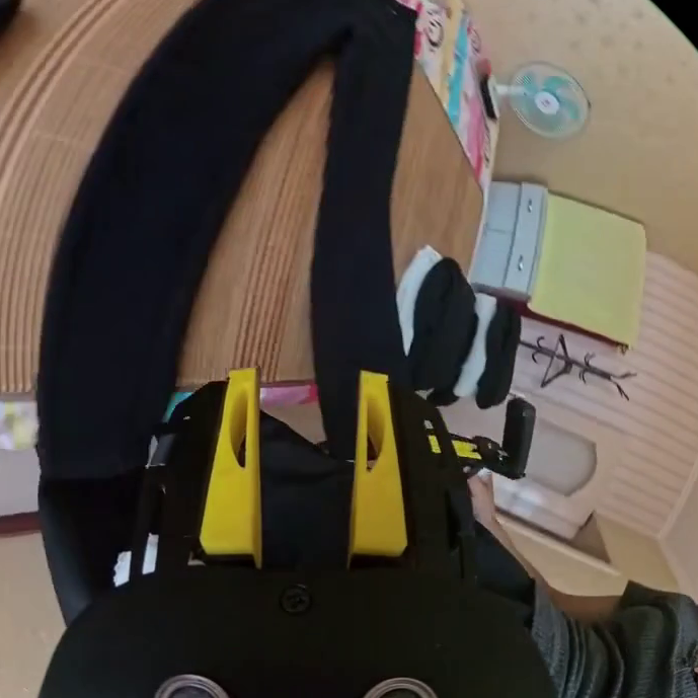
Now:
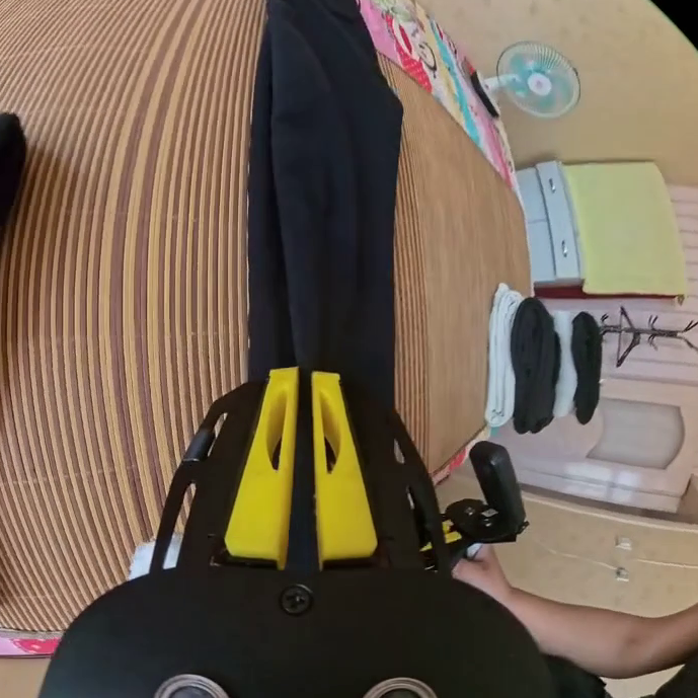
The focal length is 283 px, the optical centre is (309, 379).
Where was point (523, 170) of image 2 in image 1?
[506, 183]
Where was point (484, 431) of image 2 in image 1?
hidden
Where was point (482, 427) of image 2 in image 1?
hidden
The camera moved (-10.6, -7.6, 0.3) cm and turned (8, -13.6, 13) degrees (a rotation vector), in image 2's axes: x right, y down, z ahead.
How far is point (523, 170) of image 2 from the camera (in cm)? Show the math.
In image 1: (506, 183)
Lens distortion: too large to triangulate
Estimated depth: about 127.9 cm
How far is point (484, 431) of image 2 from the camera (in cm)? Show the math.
In image 1: hidden, so can't triangulate
Estimated depth: about 55.6 cm
